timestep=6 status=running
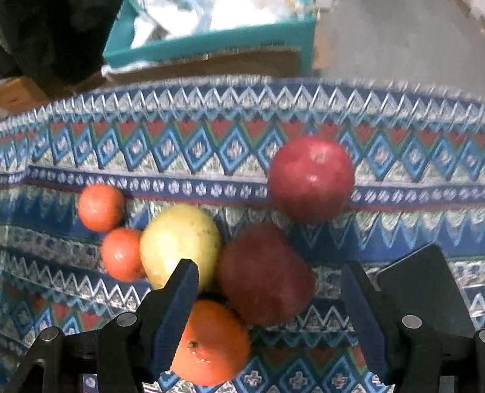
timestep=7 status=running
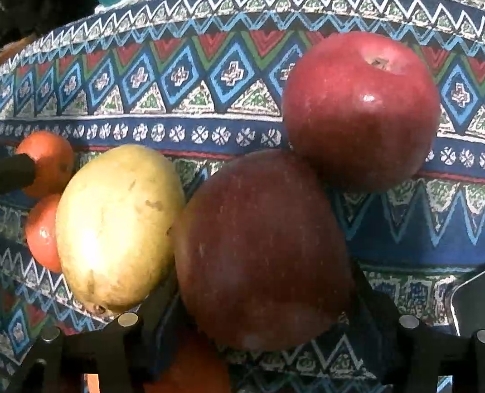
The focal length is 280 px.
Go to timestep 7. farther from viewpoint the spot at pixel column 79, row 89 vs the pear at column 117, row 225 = spot at pixel column 79, row 89
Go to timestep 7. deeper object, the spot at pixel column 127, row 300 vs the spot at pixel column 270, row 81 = spot at pixel column 270, row 81
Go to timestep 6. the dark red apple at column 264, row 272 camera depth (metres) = 0.170
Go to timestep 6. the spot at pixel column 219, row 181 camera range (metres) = 0.265
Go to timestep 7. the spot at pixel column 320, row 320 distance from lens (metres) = 0.082
